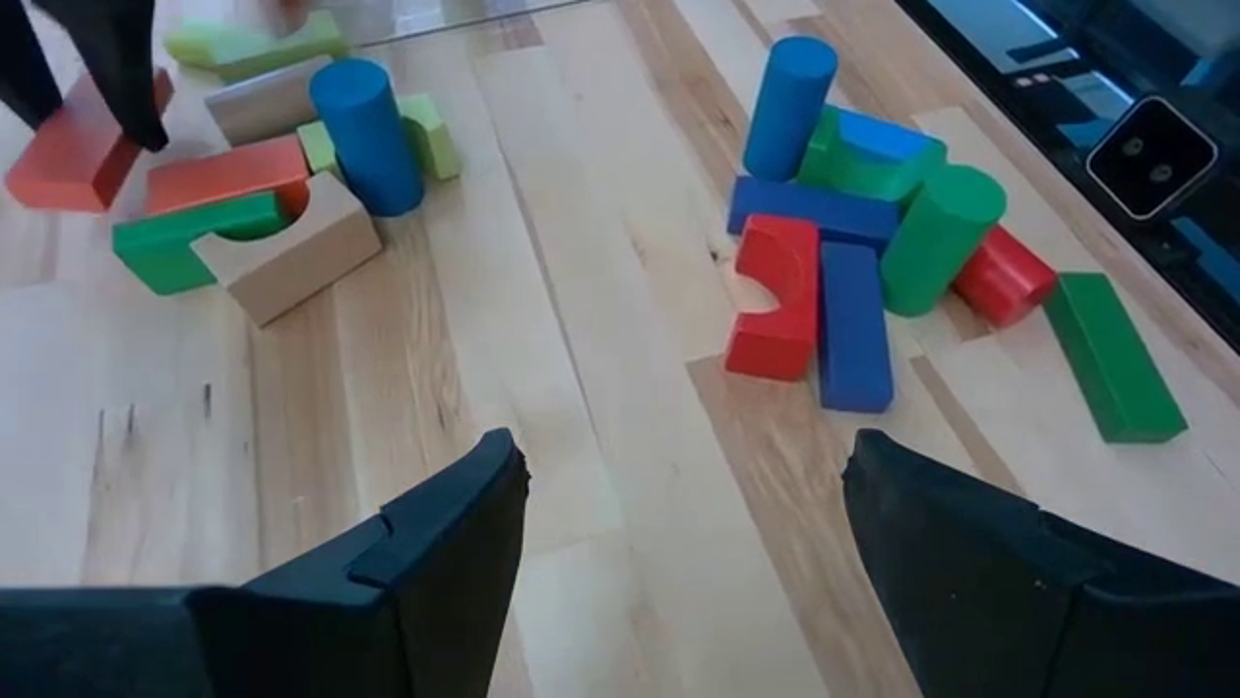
The width across the green cylinder @ (958, 206) works out to 0.03 m.
In reality, the orange block @ (66, 175) is 0.04 m wide.
The maximum extent of the green cylinder @ (958, 206) is roughly 0.06 m.
